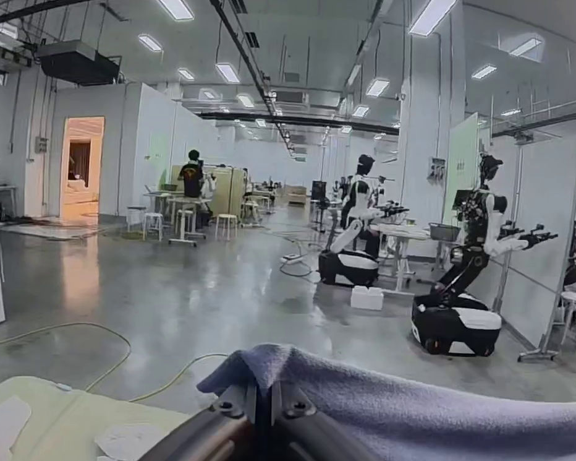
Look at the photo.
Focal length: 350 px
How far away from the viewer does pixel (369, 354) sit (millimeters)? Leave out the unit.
2483
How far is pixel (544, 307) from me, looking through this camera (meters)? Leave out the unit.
2.421
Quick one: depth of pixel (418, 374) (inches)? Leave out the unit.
87.4
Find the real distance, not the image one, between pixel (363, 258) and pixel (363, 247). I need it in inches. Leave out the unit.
9.6
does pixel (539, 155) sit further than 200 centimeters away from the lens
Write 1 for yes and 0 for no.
1
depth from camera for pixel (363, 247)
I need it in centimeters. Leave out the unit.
428.7
